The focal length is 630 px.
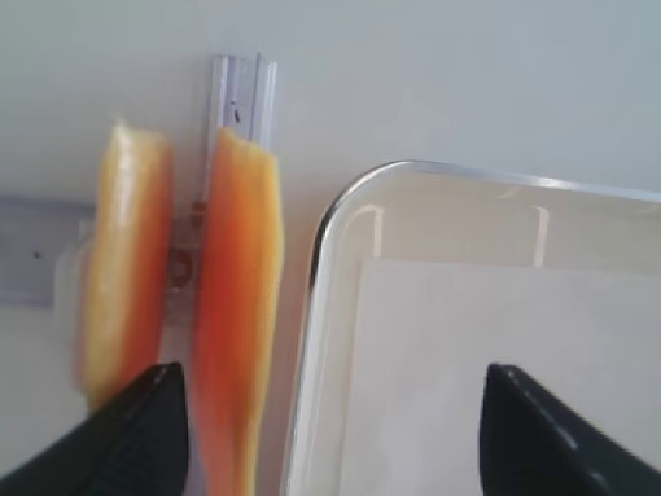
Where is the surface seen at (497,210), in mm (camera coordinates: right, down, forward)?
(57, -13, 219)

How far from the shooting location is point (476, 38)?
0.668 feet

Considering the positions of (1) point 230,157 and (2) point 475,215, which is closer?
(1) point 230,157

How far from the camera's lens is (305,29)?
0.643 feet

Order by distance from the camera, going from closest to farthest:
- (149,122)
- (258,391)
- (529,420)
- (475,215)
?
(529,420), (258,391), (149,122), (475,215)

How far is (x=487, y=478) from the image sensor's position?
0.114 m

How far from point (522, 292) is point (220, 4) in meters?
0.140

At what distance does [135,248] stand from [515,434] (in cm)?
7.1

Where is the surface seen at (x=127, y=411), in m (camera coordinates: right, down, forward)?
(-0.031, 0.025, 0.096)

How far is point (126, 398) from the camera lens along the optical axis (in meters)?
0.101

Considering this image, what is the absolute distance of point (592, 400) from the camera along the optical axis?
9.49 inches

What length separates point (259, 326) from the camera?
11.6 centimetres

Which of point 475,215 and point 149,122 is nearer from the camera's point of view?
point 149,122

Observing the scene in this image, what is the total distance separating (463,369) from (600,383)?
0.055 meters

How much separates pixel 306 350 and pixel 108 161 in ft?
0.400

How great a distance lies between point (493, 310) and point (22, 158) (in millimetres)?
162

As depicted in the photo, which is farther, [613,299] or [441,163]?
[613,299]

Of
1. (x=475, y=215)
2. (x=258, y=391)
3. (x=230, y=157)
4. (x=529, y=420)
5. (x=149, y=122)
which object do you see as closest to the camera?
(x=529, y=420)

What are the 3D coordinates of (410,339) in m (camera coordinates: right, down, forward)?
(0.028, 0.033, 0.224)

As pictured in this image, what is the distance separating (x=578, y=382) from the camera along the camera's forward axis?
239mm

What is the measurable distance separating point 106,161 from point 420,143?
0.124 metres

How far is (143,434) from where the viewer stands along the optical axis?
95 millimetres

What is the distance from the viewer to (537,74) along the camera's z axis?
208mm
